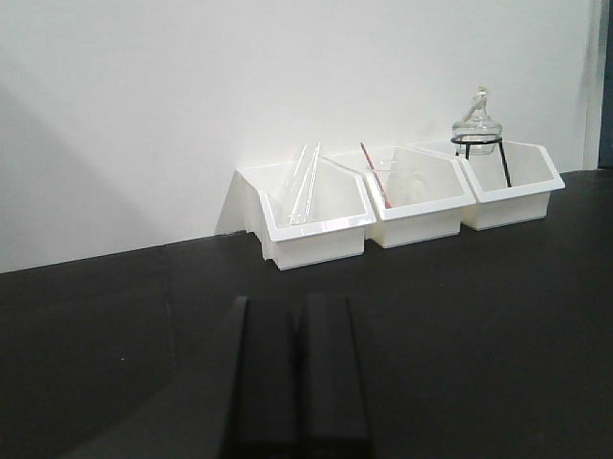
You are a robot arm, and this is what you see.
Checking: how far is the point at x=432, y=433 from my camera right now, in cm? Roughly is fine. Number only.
7

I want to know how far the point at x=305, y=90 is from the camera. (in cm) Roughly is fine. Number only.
82

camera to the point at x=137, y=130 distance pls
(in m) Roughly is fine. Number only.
0.75

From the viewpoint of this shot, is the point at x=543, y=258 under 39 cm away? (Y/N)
N

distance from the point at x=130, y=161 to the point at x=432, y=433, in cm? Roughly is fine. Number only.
77

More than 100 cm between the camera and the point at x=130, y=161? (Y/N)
N

